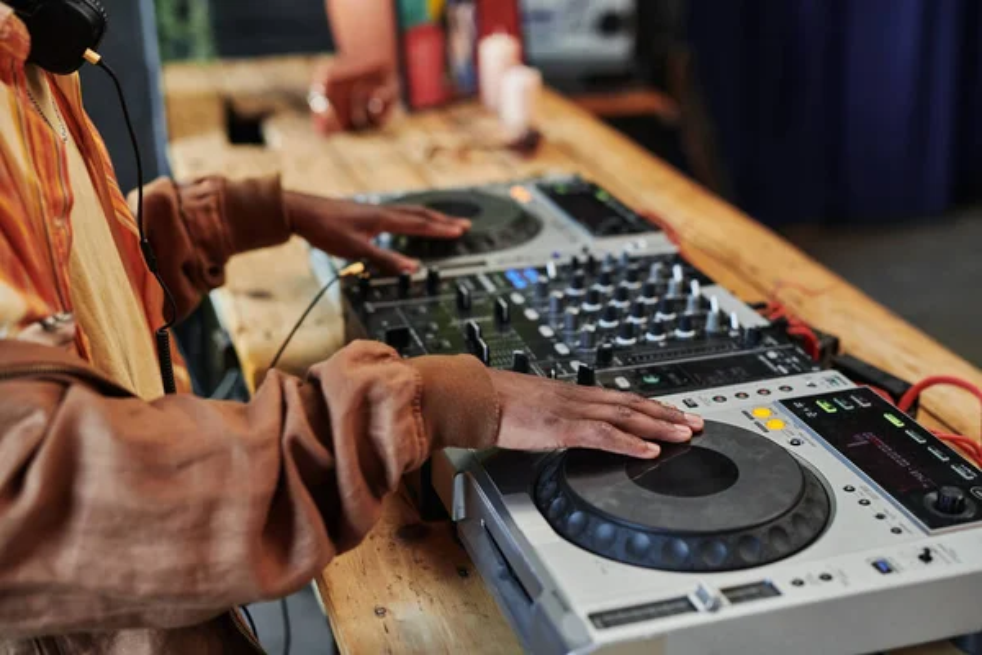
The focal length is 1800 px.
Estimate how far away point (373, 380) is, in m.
1.177
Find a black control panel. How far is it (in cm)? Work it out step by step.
Position in the image: (576, 325)
Endpoints: (347, 302), (812, 364)
Size in pixels = sqrt((812 - 347)^2 + (364 - 302)^2) = 469 px
Real size: about 38.2 cm
Distance from the camera = focal length * real size / size in pixels = 1800 * 38.2 / 469 = 146.6 cm
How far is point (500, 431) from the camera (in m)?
1.230
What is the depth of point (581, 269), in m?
1.579
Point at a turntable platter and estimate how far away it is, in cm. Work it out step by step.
Position in the image: (686, 503)
Endpoints: (536, 503), (827, 503)
Size in pixels = 827 - 536 = 291 px
Real size: about 19.2 cm
Distance from the camera = focal length * real size / size in pixels = 1800 * 19.2 / 291 = 118.8 cm
